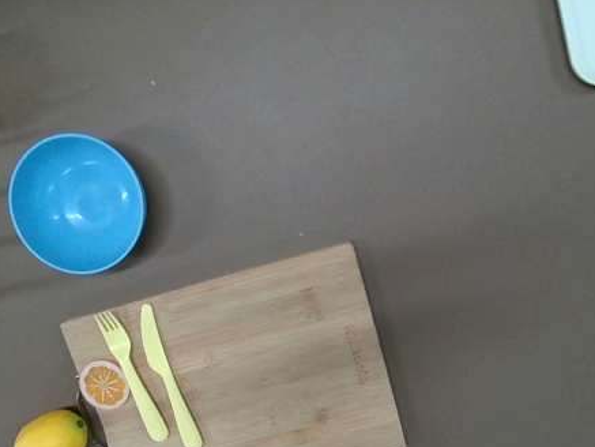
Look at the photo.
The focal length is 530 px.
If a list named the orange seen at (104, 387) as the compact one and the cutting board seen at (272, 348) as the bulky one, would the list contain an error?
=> No
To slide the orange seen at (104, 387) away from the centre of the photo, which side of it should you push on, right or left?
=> Right
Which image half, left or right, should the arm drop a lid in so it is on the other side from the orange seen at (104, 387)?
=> Right
